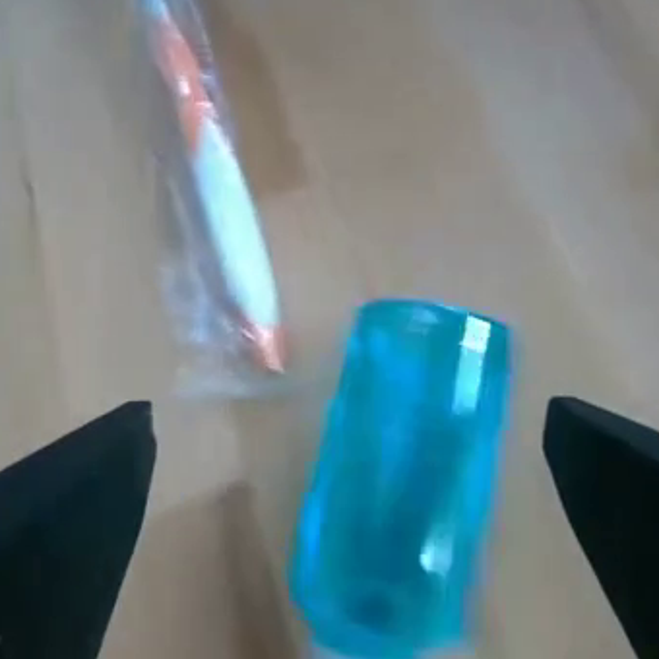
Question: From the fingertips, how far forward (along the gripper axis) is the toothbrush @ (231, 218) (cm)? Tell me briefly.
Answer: 6.9 cm along the approach axis.

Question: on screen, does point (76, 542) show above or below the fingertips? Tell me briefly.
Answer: In the photo, point (76, 542) is below the fingertips.

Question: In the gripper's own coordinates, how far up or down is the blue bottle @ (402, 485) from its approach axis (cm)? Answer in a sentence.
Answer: The gripper should go 2.0 cm down.

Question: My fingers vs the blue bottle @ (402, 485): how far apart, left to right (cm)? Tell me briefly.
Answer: Approximately 1.0 cm to the right.

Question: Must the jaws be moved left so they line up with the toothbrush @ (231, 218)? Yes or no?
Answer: Yes

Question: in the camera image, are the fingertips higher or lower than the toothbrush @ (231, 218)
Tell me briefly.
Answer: In the camera image, the fingertips appear lower than the toothbrush @ (231, 218).

